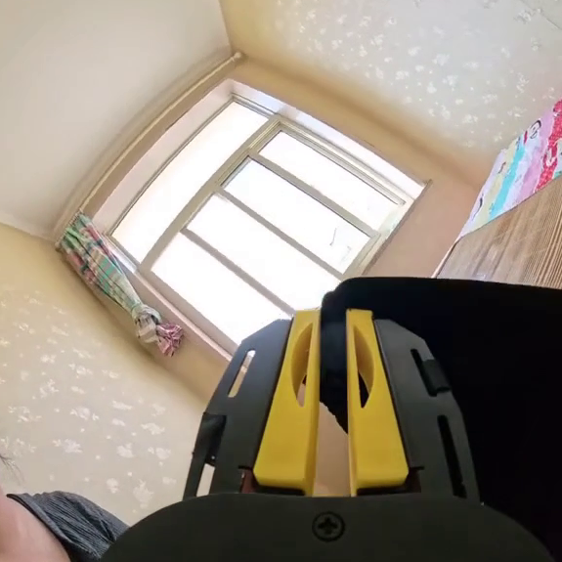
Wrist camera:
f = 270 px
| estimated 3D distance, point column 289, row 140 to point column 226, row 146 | 59 cm |
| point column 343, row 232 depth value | 213 cm |
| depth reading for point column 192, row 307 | 216 cm |
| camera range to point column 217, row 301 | 218 cm |
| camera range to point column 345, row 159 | 221 cm |
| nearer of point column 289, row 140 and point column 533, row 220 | point column 533, row 220 |
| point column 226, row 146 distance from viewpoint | 243 cm |
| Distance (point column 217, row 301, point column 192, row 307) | 21 cm |
